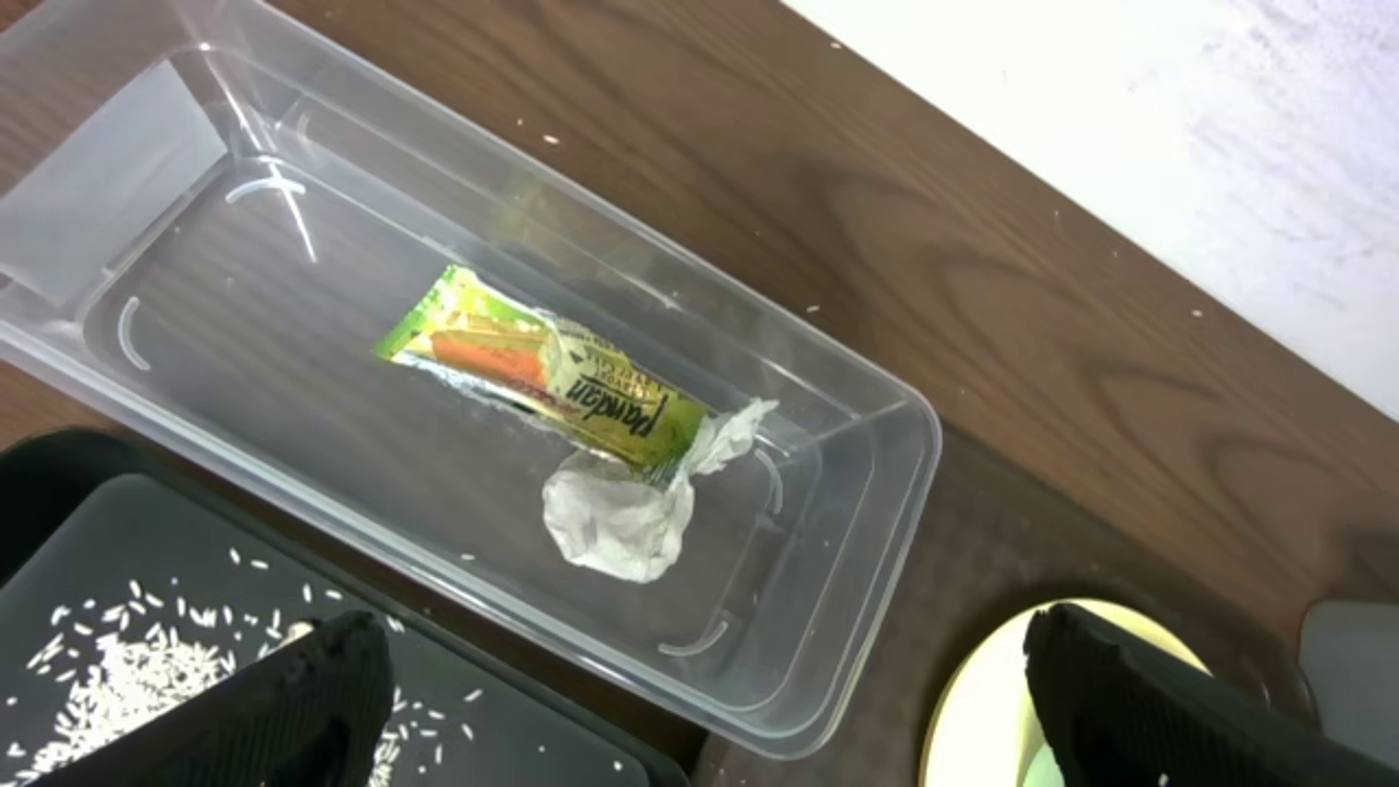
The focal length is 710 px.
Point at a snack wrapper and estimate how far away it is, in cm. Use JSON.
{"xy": [503, 348], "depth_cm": 30.4}
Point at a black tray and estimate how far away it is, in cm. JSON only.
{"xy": [114, 523], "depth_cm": 26.8}
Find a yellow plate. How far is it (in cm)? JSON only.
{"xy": [984, 742], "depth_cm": 32.6}
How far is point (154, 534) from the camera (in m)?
0.27
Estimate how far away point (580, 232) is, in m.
0.26
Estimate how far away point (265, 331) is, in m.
0.30
